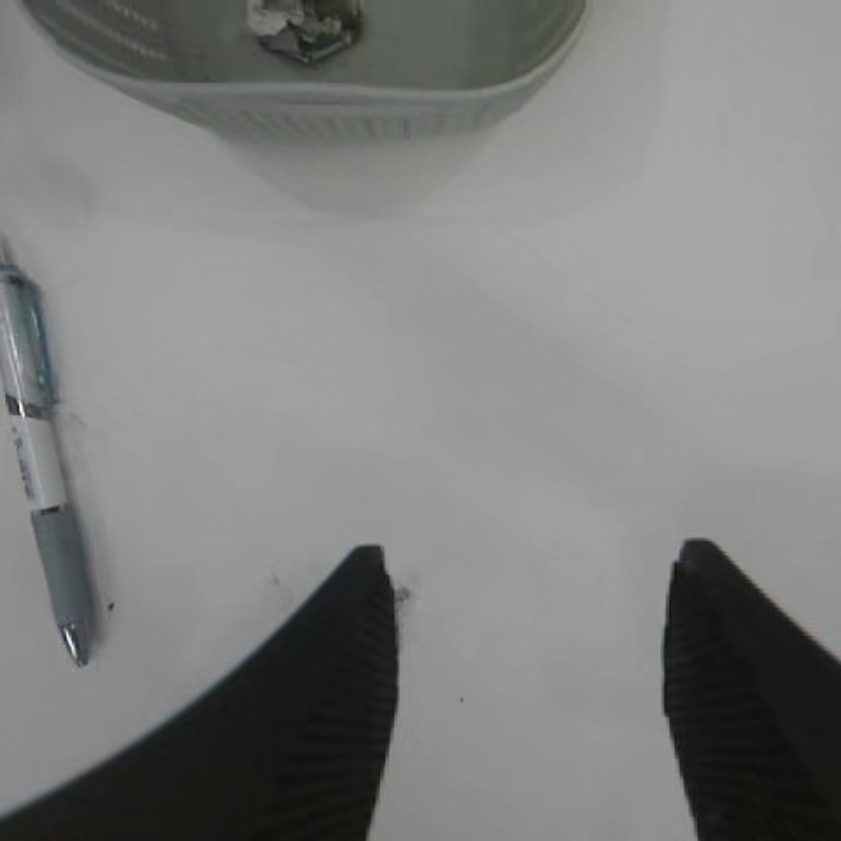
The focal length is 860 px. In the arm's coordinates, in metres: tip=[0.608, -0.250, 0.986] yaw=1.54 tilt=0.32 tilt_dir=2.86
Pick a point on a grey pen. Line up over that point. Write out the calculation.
Grey pen: pixel (13, 298)
Going straight down, the gripper lands at: (473, 395)
Offset right in the picture ≈ -0.154 m
Offset up in the picture ≈ 0.035 m
Picture right, in the arm's axes = (cos(yaw), sin(yaw)) = (cos(1.54), sin(1.54)) = (0.031, 1.000)
Picture up, in the arm's axes = (-sin(yaw), cos(yaw)) = (-1.000, 0.031)
Move = offset right × picture right + offset up × picture up = -0.154 × (0.031, 1.000) + 0.035 × (-1.000, 0.031) = (-0.040, -0.153) m
Target = tip + move = (0.608, -0.250) + (-0.040, -0.153) = (0.568, -0.403) m
Distance to move = √((-0.040)² + (-0.153)²) = 0.158 m
Already lined up (within 0.02 m)? 0.158 ≥ 0.02, so no
